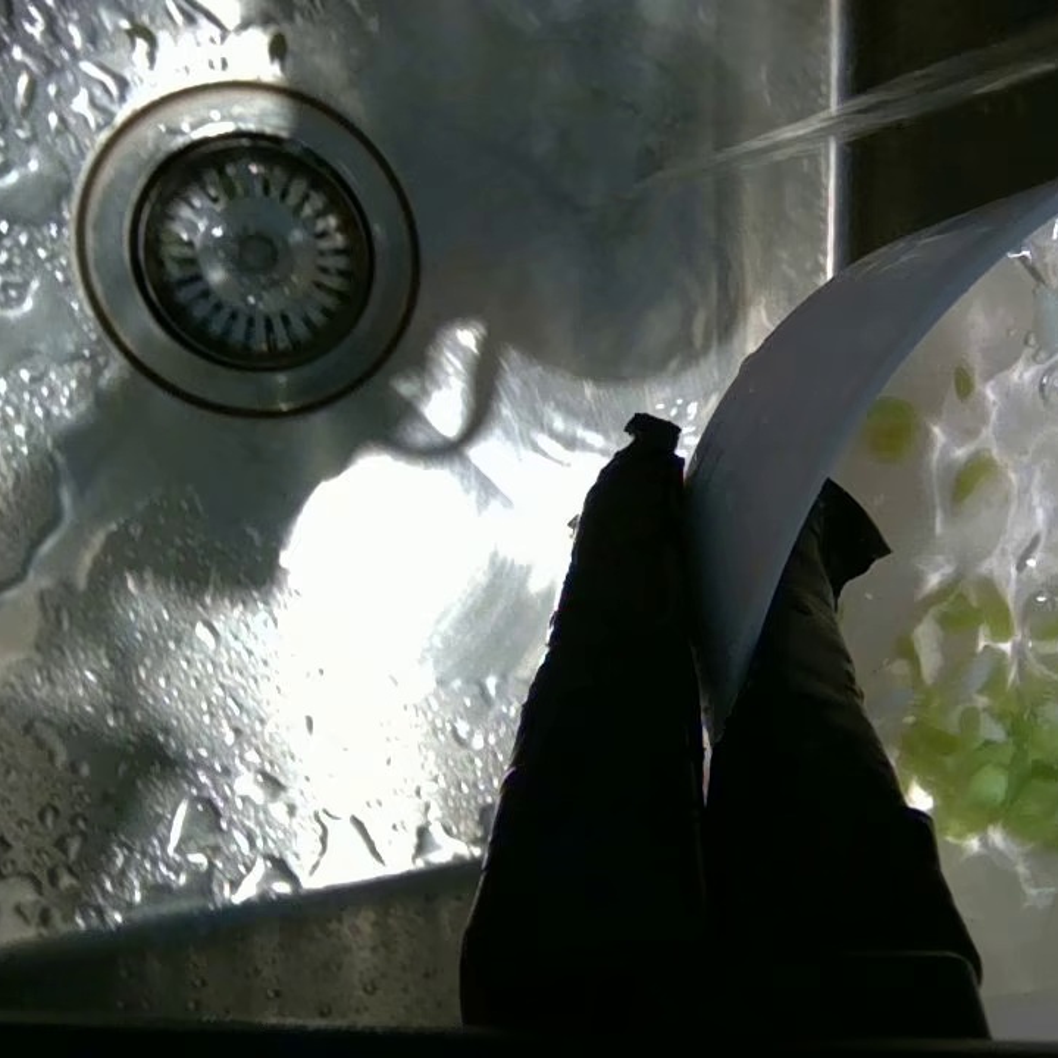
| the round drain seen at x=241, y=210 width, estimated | 11.7cm |
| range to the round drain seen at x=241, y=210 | 34.5cm |
